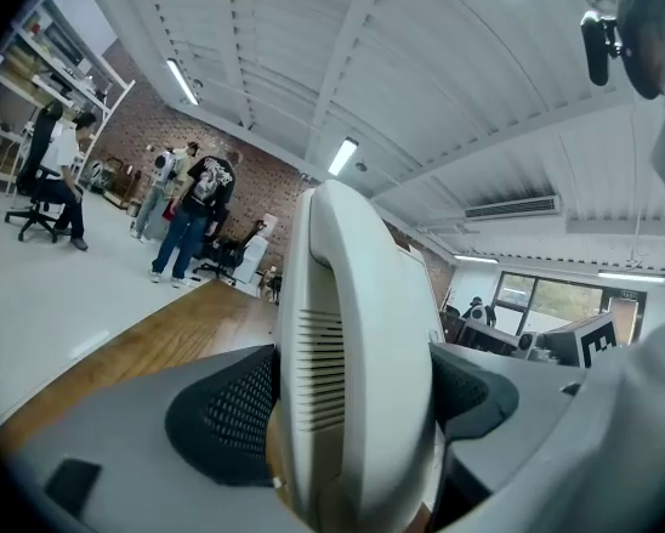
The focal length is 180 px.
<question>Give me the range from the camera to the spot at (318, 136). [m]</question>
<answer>Approximately 2.710 m.</answer>
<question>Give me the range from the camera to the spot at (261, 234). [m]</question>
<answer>Approximately 3.191 m.</answer>
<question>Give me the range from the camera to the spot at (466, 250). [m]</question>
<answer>Approximately 4.375 m.</answer>
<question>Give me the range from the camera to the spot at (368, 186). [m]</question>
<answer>Approximately 3.730 m.</answer>
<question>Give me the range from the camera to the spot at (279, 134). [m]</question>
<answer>Approximately 3.170 m.</answer>
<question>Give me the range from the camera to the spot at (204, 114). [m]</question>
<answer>Approximately 2.837 m.</answer>
